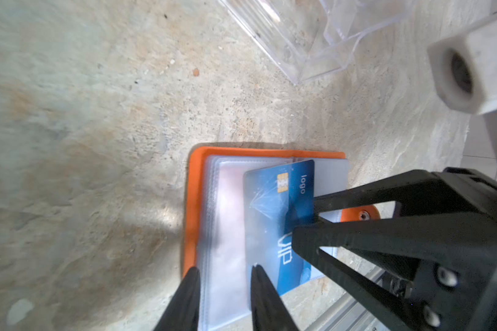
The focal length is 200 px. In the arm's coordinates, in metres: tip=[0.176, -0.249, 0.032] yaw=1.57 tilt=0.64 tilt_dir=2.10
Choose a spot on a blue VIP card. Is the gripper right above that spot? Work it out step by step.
Blue VIP card: pixel (272, 218)
Where the gripper would land: (206, 260)
Offset right in the picture ~ 0.038 m
Offset up in the picture ~ 0.015 m
Picture right, in the arm's axes = (cos(yaw), sin(yaw)) = (cos(1.57), sin(1.57)) = (0.001, 1.000)
Picture up, in the arm's axes = (-sin(yaw), cos(yaw)) = (-1.000, 0.001)
Move = offset right * picture right + offset up * picture up = 0.038 * (0.001, 1.000) + 0.015 * (-1.000, 0.001) = (-0.015, 0.038) m
New position = tip + move = (0.176, -0.249) + (-0.015, 0.038) = (0.161, -0.211) m
Length of the move = sqrt((-0.015)**2 + 0.038**2) = 0.041 m
Lined up (within 0.02 m)? 0.041 >= 0.02, so no
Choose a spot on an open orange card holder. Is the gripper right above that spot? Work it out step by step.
Open orange card holder: pixel (193, 201)
Where the gripper would land: (206, 260)
Offset right in the picture ~ -0.002 m
Offset up in the picture ~ 0.027 m
Picture right, in the arm's axes = (cos(yaw), sin(yaw)) = (cos(1.57), sin(1.57)) = (0.001, 1.000)
Picture up, in the arm's axes = (-sin(yaw), cos(yaw)) = (-1.000, 0.001)
Move = offset right * picture right + offset up * picture up = -0.002 * (0.001, 1.000) + 0.027 * (-1.000, 0.001) = (-0.027, -0.002) m
New position = tip + move = (0.176, -0.249) + (-0.027, -0.002) = (0.149, -0.251) m
Length of the move = sqrt((-0.027)**2 + (-0.002)**2) = 0.027 m
Lined up (within 0.02 m)? 0.027 >= 0.02, so no
